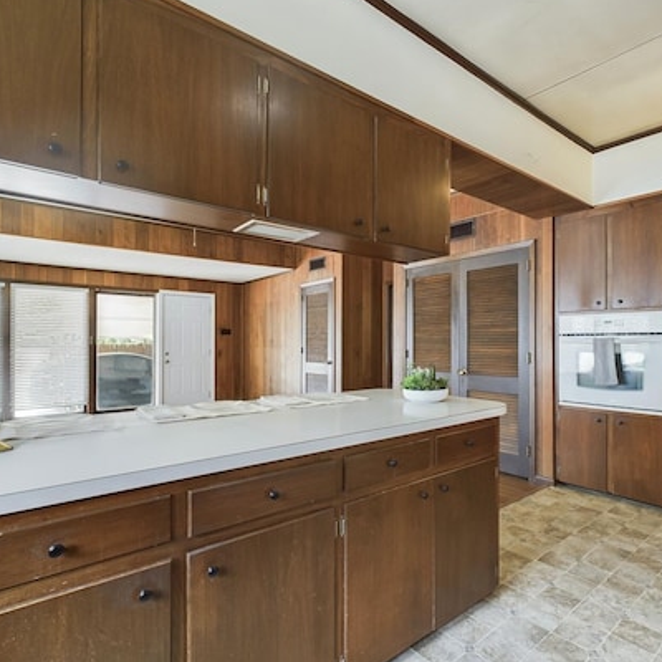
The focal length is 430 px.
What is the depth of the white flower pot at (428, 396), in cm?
222.1
